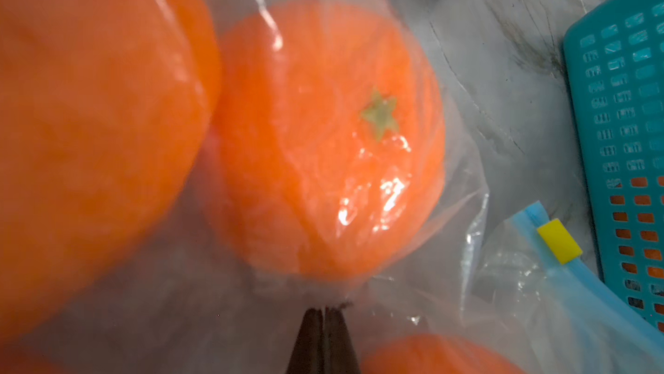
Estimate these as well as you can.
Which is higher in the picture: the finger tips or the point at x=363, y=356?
The finger tips are higher in the picture.

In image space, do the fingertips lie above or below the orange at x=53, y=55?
In the frame, the fingertips are below the orange at x=53, y=55.

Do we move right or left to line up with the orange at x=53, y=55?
Pretty sure it's left.

